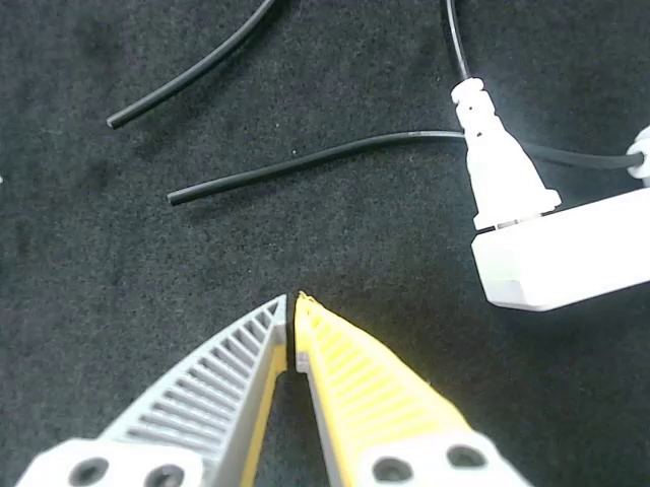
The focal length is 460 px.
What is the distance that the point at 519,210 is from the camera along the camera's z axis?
0.114 m

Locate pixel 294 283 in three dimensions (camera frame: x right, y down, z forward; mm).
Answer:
(-6, 13, 136)

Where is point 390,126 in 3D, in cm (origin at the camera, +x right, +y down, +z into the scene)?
(2.3, -3.4, 14.0)

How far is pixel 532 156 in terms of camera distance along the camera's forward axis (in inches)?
5.40

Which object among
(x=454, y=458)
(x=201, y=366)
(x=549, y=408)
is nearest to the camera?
(x=454, y=458)

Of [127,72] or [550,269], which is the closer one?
[550,269]

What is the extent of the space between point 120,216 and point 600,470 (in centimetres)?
15.7

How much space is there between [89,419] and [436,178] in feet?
0.404

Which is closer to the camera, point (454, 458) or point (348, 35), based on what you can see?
point (454, 458)

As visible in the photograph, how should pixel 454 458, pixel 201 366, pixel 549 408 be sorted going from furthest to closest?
pixel 549 408
pixel 201 366
pixel 454 458

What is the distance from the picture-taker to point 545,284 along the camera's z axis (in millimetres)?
109

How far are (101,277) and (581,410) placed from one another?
0.474 ft

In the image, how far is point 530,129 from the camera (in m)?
0.139

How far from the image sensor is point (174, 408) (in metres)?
0.087

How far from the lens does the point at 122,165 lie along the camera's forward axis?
0.140m

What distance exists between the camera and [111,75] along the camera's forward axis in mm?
142

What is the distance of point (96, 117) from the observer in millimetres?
141

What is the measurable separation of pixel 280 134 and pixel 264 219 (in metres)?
0.026

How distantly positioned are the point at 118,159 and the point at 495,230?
0.362 feet

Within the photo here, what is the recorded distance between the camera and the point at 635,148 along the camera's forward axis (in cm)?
12.7

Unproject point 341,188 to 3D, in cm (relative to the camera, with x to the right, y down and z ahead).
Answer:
(0.8, -1.5, 13.8)

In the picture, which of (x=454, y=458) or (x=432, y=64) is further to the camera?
(x=432, y=64)

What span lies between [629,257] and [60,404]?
6.13 inches
